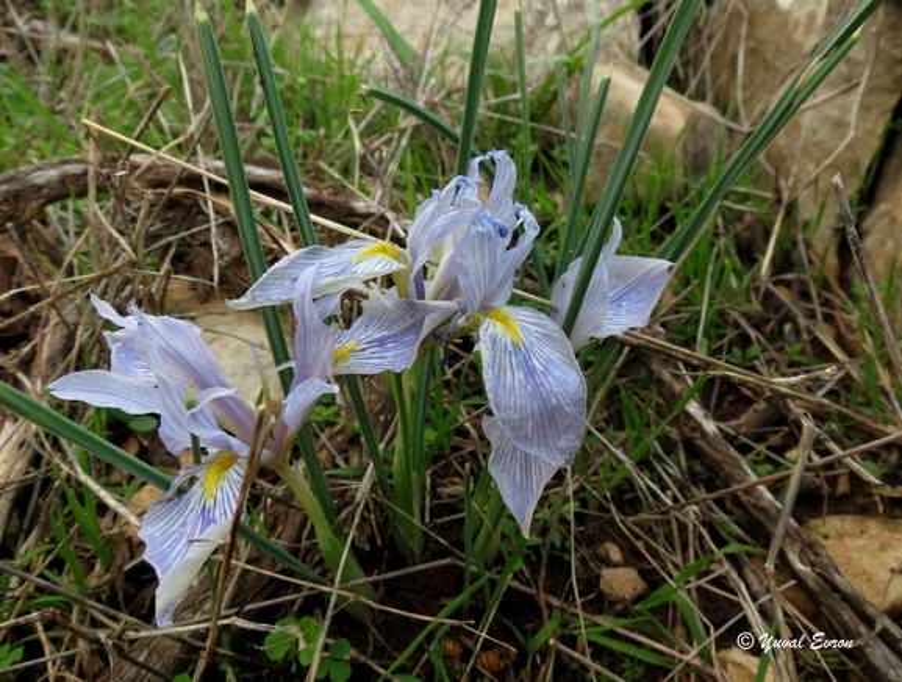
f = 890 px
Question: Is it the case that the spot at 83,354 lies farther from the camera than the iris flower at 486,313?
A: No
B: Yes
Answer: B: Yes

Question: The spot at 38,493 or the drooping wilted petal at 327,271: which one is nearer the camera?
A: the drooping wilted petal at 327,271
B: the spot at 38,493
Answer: A: the drooping wilted petal at 327,271

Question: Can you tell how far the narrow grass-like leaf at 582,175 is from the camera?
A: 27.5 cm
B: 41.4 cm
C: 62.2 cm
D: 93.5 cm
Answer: A: 27.5 cm

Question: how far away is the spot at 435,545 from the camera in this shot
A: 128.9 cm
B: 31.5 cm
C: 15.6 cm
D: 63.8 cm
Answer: B: 31.5 cm

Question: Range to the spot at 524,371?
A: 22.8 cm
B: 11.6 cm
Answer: A: 22.8 cm

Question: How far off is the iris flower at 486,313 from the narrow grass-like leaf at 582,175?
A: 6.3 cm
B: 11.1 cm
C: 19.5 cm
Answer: A: 6.3 cm

